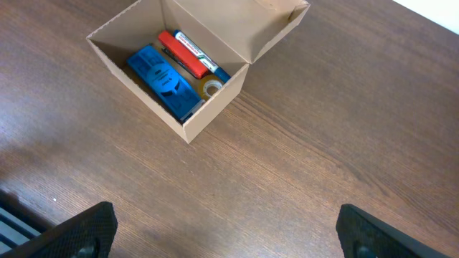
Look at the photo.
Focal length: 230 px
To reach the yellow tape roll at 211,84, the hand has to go left.
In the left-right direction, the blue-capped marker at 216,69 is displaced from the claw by 0.022m to the left.
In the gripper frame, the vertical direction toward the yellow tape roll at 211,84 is down.
